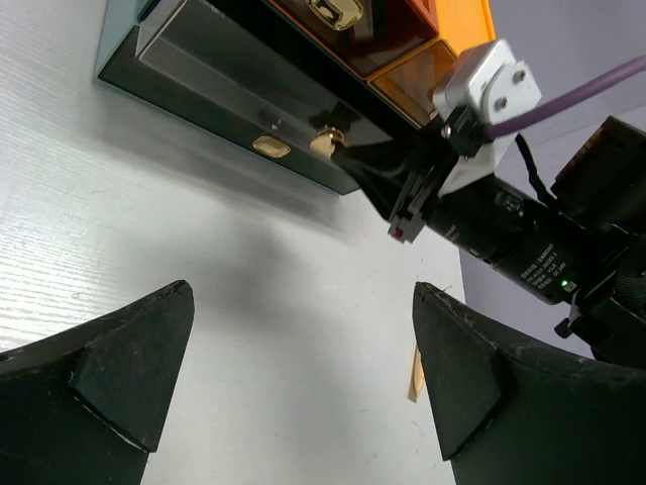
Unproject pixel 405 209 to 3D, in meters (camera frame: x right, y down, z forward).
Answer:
(0.066, -0.027, 0.290)

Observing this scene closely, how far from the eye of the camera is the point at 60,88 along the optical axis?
30.9cm

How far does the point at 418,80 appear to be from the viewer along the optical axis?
34.0cm

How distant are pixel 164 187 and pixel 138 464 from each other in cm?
28.8

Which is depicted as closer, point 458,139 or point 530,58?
point 458,139

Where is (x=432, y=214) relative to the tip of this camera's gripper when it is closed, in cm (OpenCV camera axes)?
(8.1, -3.7, 10.7)

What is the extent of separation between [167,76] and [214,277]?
0.179 m

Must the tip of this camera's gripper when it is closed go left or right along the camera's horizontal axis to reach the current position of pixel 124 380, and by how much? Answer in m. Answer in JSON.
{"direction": "left", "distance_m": 0.042}

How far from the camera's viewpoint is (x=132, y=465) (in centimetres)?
10.2

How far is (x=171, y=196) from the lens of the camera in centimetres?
35.9

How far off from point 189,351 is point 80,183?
15.9 cm

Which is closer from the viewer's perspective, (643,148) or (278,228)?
(643,148)

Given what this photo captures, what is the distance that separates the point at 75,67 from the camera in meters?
0.322

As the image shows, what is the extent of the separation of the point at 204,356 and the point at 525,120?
0.970 ft

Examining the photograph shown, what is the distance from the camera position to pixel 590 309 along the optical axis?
0.799 feet

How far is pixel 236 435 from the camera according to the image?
1.140 feet

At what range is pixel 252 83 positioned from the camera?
0.332 m

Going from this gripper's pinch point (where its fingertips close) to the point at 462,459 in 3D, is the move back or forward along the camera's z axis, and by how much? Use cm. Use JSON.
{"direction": "back", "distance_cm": 5.1}

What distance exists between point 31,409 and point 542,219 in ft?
0.925

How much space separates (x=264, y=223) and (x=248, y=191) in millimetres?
39

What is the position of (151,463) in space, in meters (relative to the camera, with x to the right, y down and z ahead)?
(-0.121, 0.161, 0.291)

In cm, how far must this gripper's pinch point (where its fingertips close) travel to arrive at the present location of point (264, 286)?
27.1

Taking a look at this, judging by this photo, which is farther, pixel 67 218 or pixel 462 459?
pixel 67 218

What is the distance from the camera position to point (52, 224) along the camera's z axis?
28.2 centimetres

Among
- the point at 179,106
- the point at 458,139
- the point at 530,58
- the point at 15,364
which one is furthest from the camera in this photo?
the point at 530,58

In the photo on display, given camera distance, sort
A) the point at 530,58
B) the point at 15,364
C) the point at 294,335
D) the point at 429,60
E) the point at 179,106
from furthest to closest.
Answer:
the point at 530,58
the point at 294,335
the point at 179,106
the point at 429,60
the point at 15,364

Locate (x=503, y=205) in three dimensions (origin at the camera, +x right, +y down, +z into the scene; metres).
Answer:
(0.125, -0.027, 0.263)
